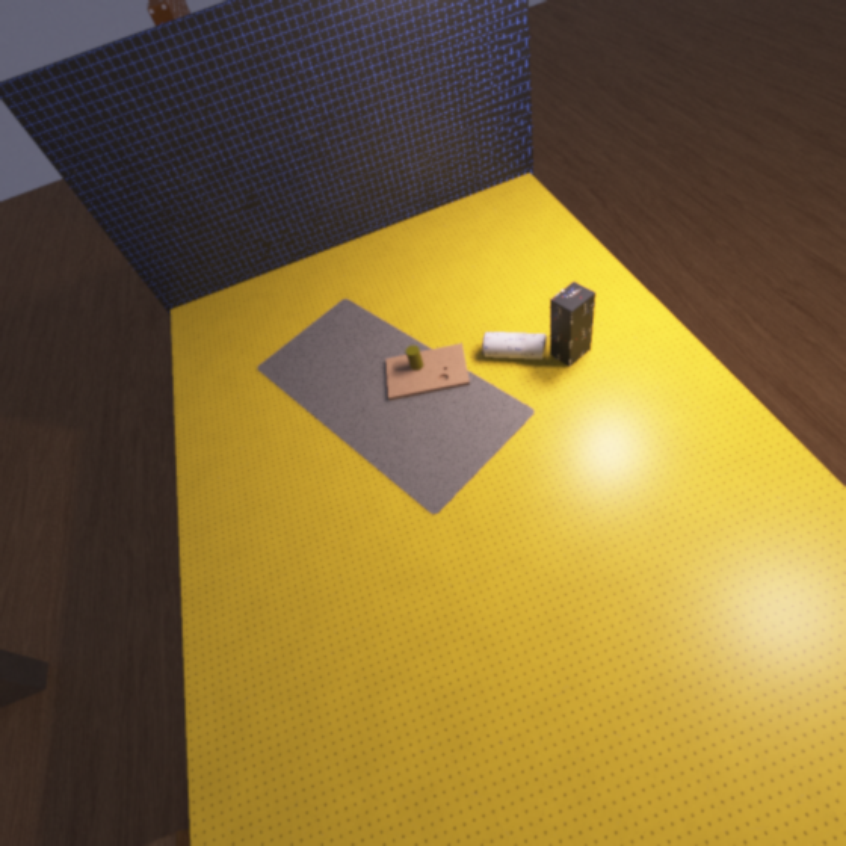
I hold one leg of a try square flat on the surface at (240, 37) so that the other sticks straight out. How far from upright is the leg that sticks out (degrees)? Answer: 90°
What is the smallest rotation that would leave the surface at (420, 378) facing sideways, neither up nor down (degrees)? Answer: 89°
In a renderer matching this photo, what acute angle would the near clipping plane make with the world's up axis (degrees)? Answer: 52°
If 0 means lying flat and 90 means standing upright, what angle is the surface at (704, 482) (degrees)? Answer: 0°
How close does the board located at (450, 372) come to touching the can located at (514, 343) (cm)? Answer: 4.1 cm
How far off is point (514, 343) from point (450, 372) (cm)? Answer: 14.8 cm
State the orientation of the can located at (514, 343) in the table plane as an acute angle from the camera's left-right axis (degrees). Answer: 14°
